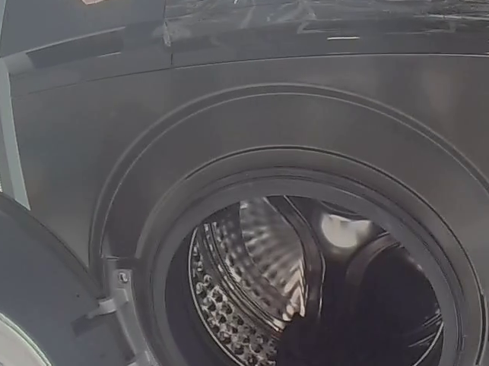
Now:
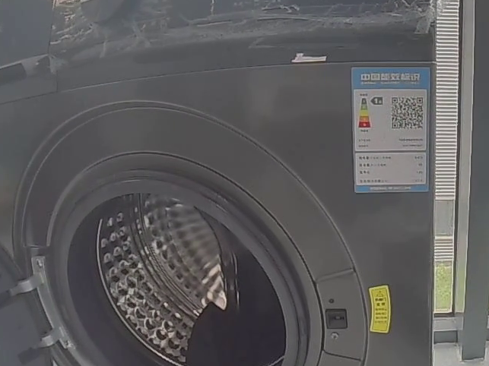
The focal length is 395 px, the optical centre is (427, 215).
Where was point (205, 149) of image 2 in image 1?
[376, 145]
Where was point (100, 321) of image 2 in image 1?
[192, 342]
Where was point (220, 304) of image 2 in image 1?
[301, 311]
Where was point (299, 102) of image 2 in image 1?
out of view
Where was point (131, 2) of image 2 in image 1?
out of view
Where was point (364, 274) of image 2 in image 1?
out of view
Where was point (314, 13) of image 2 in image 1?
out of view
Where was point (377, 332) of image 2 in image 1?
out of view
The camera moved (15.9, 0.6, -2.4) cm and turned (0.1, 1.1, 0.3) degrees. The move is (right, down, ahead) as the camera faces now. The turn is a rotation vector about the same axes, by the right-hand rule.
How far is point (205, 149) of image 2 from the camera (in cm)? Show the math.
Match in image 1: (376, 145)
Lens distortion: too large to triangulate
Depth by eye: about 33.6 cm
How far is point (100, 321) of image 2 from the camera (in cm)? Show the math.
Match in image 1: (192, 342)
Lens distortion: too large to triangulate
Depth by eye: about 42.2 cm
